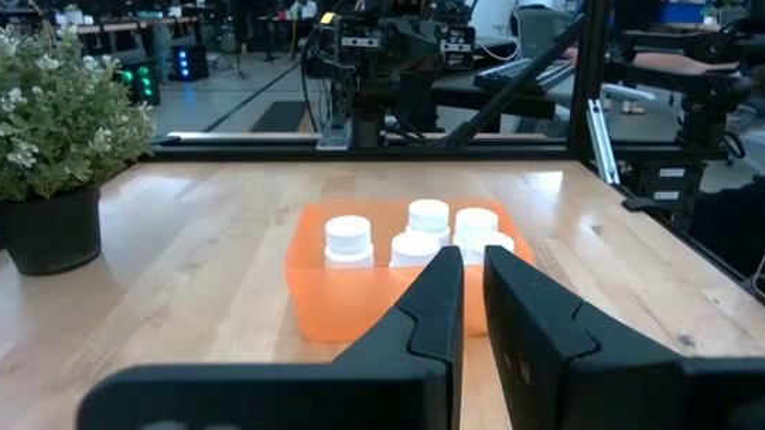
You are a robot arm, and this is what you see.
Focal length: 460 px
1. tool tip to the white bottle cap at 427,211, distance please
28.4 cm.
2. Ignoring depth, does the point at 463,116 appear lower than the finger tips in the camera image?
No.
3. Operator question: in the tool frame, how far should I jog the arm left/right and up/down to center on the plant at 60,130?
Left by 29.5 cm, down by 2.8 cm.
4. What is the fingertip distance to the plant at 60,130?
38.4 cm.
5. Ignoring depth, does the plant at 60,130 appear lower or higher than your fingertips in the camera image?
Higher.
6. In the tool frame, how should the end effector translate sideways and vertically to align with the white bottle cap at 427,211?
Left by 1.0 cm, down by 10.3 cm.
